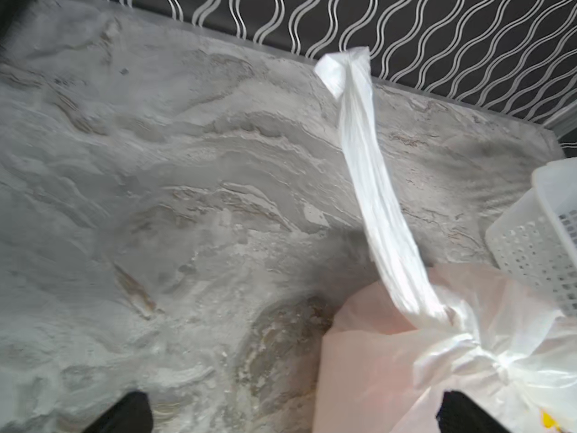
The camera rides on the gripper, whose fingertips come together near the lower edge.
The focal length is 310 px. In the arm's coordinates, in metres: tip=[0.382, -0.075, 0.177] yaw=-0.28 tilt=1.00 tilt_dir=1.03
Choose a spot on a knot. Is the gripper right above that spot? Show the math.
Knot: pixel (469, 354)
Spot straight below the gripper: (216, 409)
Gap right in the picture ≈ 0.125 m
Gap up in the picture ≈ 0.026 m
Picture right, in the arm's axes = (cos(yaw), sin(yaw)) = (cos(-0.28), sin(-0.28)) = (0.961, -0.276)
Picture up, in the arm's axes = (-sin(yaw), cos(yaw)) = (0.276, 0.961)
Move = gap right × picture right + gap up × picture up = 0.125 × (0.961, -0.276) + 0.026 × (0.276, 0.961) = (0.127, -0.010) m
Goal = tip + move = (0.382, -0.075) + (0.127, -0.010) = (0.509, -0.085) m
Length of the move = √(0.127² + (-0.010)²) = 0.127 m
Lined up (within 0.02 m)? 0.127 ≥ 0.02, so no
